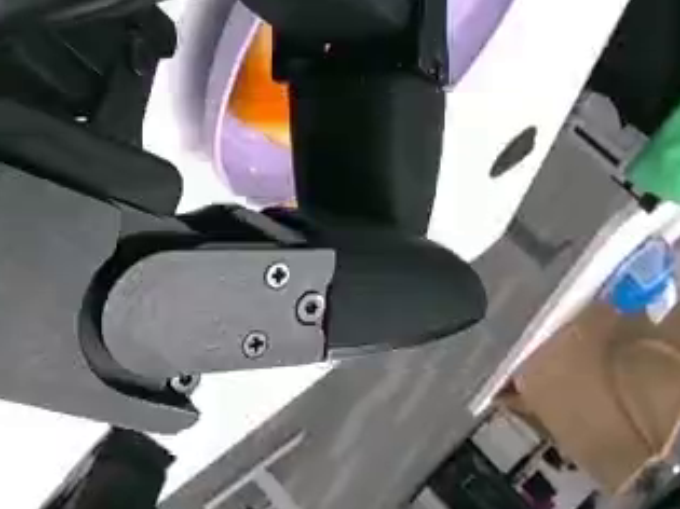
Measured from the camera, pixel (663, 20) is 81cm away.
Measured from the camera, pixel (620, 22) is 85cm away.
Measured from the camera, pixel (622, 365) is 131cm away.
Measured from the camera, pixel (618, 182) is 97cm away.
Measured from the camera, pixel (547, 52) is 60cm away.
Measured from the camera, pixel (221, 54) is 30cm away.
